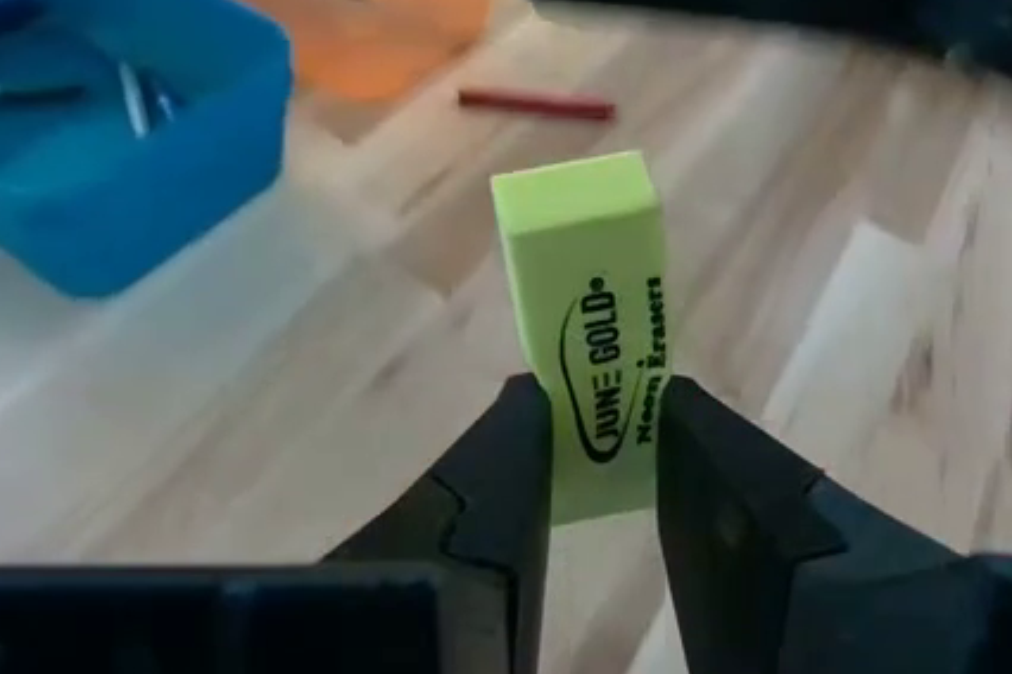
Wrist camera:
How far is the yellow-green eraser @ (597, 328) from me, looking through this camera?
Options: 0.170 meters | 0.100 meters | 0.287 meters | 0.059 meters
0.100 meters
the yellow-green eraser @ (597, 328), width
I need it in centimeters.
1.9 centimeters
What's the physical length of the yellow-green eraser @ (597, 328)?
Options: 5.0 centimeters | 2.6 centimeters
5.0 centimeters
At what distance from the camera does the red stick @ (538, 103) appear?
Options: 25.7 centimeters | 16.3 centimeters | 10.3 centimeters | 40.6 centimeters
40.6 centimeters
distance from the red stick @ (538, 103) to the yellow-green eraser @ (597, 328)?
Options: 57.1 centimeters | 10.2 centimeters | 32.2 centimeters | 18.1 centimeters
32.2 centimeters
